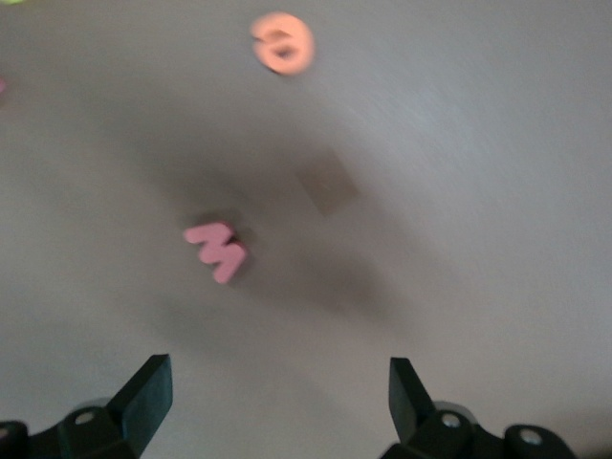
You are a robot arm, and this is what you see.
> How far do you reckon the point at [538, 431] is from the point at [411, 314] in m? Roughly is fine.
0.12
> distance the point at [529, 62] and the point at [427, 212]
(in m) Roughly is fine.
0.09
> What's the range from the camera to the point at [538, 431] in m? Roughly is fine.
0.10
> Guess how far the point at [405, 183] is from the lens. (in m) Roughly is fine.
0.19
